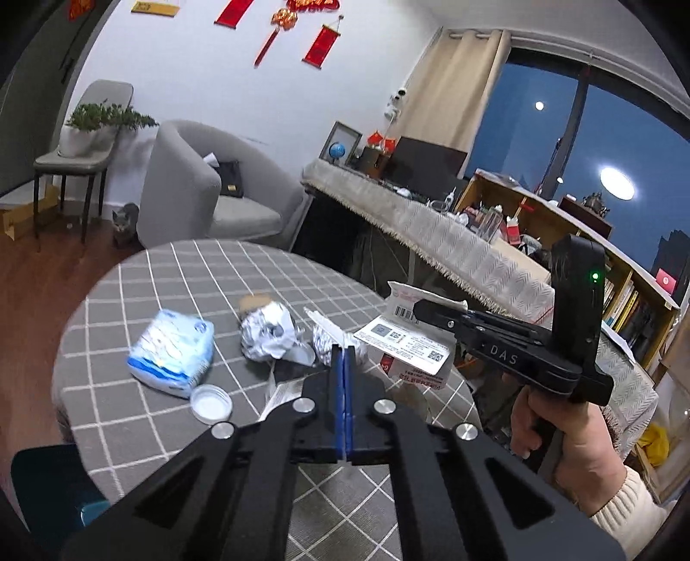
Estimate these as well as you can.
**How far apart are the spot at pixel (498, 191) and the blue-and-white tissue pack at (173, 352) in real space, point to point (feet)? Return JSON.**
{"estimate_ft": 4.6}

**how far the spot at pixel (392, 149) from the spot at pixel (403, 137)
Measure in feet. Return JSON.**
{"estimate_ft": 0.4}

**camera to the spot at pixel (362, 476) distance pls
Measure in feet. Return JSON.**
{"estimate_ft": 0.5}

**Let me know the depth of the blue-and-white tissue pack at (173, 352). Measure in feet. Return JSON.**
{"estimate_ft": 0.6}

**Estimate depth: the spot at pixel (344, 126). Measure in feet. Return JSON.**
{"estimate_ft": 5.2}

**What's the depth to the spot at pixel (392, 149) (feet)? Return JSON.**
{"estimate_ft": 5.6}

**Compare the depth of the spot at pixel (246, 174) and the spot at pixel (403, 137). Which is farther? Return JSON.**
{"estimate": "spot at pixel (403, 137)"}

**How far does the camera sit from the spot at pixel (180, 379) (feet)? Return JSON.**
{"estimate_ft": 0.5}

